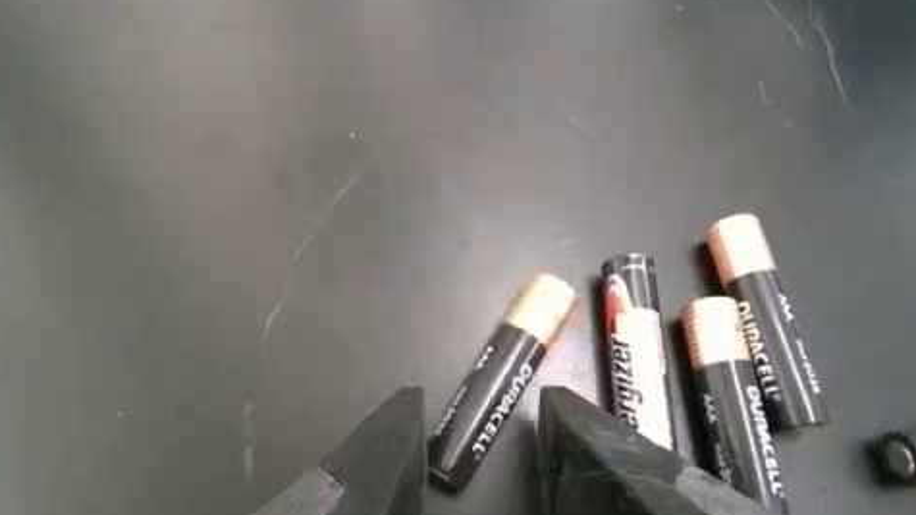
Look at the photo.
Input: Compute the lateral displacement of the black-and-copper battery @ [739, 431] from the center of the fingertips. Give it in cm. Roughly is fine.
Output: Estimate: 5 cm to the right.
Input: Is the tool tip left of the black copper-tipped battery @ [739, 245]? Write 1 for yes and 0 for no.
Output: 1
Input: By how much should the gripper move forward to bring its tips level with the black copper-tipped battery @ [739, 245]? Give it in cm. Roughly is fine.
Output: 2 cm more.
